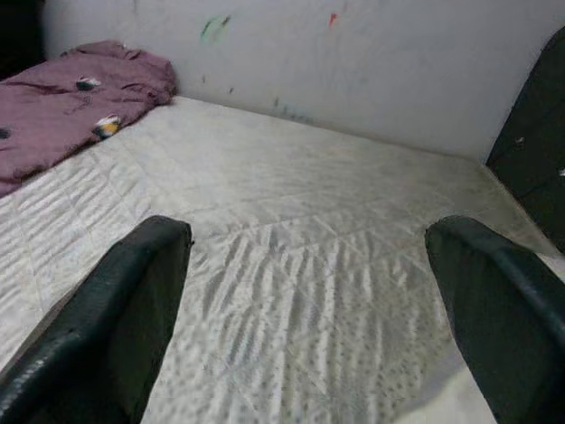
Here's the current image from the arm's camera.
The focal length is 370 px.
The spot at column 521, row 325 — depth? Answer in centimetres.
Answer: 6.7cm
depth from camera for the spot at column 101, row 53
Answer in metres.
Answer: 1.328m
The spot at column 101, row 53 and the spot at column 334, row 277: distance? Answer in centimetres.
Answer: 120.7cm
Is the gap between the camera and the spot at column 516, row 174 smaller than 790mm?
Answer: No
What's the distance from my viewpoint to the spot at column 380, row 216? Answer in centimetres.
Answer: 92.7cm
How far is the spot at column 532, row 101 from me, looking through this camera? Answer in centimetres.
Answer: 116.3cm
